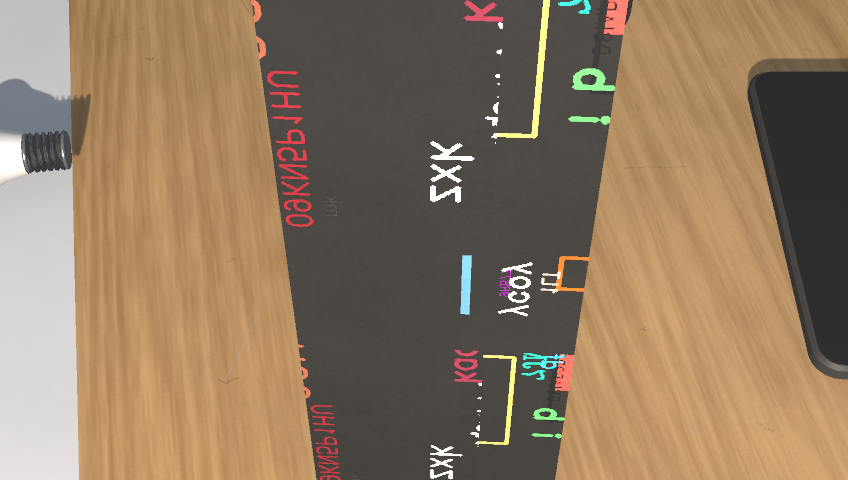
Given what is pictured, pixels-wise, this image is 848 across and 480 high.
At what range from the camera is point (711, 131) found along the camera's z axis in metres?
0.559

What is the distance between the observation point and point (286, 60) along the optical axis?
0.184m

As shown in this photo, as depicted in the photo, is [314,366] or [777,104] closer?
[314,366]

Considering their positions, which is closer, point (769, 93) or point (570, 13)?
point (570, 13)

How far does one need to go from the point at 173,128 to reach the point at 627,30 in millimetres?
214

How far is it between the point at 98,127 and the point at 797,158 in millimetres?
300

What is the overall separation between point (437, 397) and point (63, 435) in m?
0.254

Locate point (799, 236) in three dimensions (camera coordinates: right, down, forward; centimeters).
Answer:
(14.9, -0.1, 51.0)

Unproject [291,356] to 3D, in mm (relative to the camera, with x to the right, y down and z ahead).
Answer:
(-50, 44, 484)

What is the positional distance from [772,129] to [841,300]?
0.092 meters

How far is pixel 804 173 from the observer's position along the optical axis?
0.532 m

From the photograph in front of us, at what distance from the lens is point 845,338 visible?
0.479m

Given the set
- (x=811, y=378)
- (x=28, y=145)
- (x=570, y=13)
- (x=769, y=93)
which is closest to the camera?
(x=570, y=13)

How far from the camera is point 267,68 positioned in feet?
0.607

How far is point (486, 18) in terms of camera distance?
0.176m

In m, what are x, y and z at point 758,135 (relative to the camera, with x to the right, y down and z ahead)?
(0.144, -0.045, 0.552)

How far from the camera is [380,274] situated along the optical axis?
22.1 centimetres

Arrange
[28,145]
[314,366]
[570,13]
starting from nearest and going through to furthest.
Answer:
[570,13] < [314,366] < [28,145]

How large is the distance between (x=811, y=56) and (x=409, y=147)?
43.9 cm

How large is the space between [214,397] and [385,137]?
0.296 metres

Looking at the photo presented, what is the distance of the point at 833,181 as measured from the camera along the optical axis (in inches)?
20.83

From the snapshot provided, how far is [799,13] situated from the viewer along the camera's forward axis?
1.998 ft

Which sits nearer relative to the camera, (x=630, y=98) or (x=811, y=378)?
(x=811, y=378)
